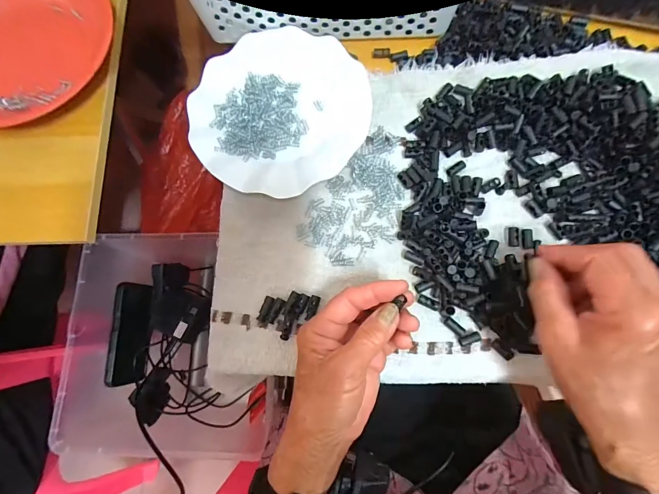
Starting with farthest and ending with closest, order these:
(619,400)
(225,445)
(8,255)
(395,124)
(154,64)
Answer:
(154,64), (225,445), (8,255), (395,124), (619,400)

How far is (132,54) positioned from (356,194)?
64.7 cm

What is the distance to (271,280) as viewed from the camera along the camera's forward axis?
0.325m

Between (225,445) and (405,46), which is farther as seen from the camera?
(225,445)

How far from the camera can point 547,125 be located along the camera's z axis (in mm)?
324

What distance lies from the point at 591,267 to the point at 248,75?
0.362m

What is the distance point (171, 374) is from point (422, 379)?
46.7cm

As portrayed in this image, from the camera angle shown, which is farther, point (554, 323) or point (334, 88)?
point (334, 88)

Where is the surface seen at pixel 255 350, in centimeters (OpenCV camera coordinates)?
(-6.8, 9.6, 31.1)

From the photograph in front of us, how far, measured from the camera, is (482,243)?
31.7 cm

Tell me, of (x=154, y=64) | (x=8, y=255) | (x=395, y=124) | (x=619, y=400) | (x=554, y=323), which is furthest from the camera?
(x=154, y=64)

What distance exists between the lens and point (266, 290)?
0.323 m

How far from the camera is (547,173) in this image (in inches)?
12.91

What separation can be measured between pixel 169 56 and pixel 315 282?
2.437 feet

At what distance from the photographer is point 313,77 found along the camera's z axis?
1.197 feet

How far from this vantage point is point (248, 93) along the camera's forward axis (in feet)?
1.189

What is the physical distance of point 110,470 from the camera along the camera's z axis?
60.6 centimetres

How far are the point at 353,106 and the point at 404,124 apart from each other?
2.29 inches

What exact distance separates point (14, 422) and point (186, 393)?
0.220m

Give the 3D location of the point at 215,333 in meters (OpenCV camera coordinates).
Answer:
(-0.107, 0.081, 0.317)

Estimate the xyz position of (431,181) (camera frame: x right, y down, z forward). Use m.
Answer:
(0.101, -0.065, 0.333)

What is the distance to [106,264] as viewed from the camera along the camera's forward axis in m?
0.534

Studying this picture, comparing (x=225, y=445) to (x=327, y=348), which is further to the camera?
(x=225, y=445)
